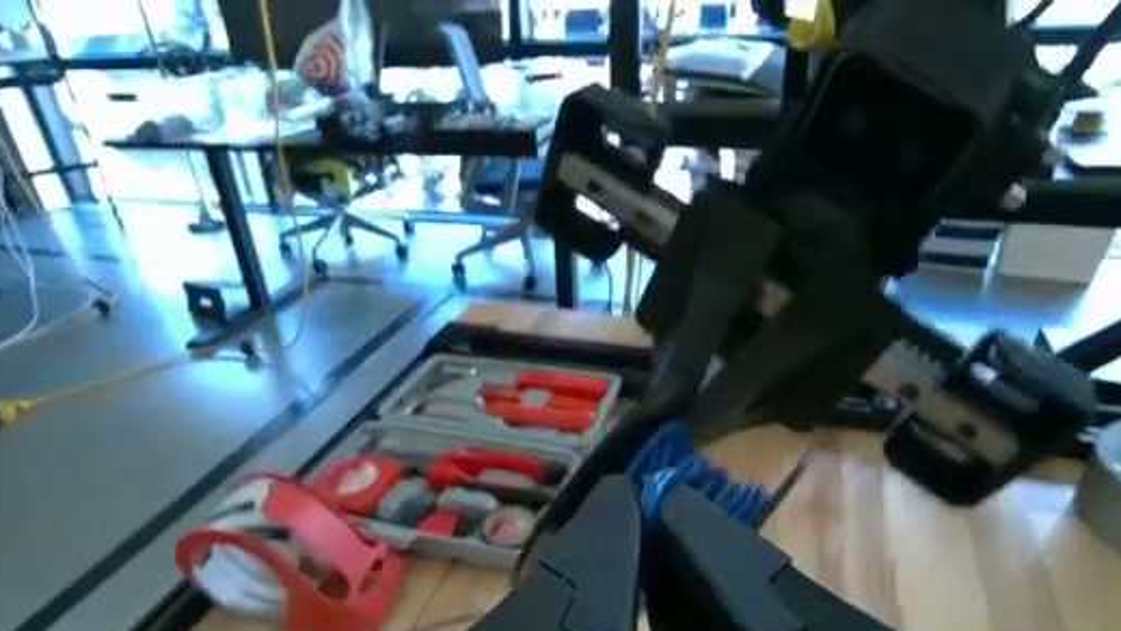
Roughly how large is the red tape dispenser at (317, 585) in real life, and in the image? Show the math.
Physical span ≈ 12.4 cm
Edges: (216, 512), (379, 630)
Span in the image = √((379 − 216)² + (630 − 512)²) = 201 px
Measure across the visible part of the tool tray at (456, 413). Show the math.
Physical span ≈ 20.9 cm
Edges: (398, 387), (611, 412)
Span in the image = √((611 − 398)² + (412 − 387)²) = 214 px
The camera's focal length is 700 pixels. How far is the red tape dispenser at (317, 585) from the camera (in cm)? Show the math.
Distance = focal length × physical span ÷ span in the image = 700 × 12.4 ÷ 201 = 43.2 cm
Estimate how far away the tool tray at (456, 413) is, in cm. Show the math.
Distance = focal length × physical span ÷ span in the image = 700 × 20.9 ÷ 214 = 68.4 cm
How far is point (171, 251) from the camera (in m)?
3.717
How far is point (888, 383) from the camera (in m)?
0.233
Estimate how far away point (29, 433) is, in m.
2.241
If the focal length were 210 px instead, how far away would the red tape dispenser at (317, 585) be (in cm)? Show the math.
Distance = focal length × physical span ÷ span in the image = 210 × 12.4 ÷ 201 = 13.0 cm
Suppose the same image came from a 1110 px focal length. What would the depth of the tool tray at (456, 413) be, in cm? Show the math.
Distance = focal length × physical span ÷ span in the image = 1110 × 20.9 ÷ 214 = 108.4 cm
